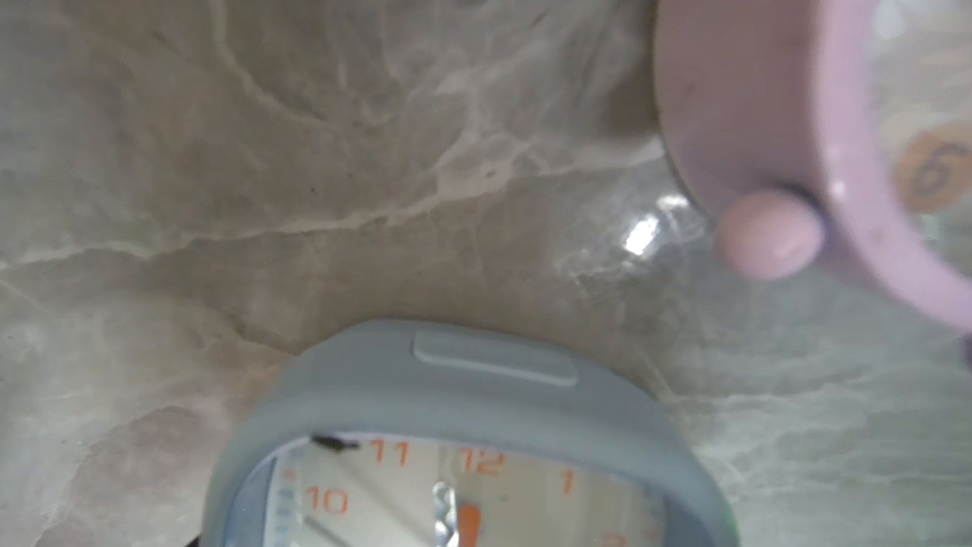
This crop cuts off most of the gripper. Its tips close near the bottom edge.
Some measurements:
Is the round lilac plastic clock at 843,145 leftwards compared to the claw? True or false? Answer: False.
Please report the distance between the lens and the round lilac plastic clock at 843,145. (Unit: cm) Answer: 4.0 cm.
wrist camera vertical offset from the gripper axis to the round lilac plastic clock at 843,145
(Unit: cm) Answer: Up: 8.4 cm.
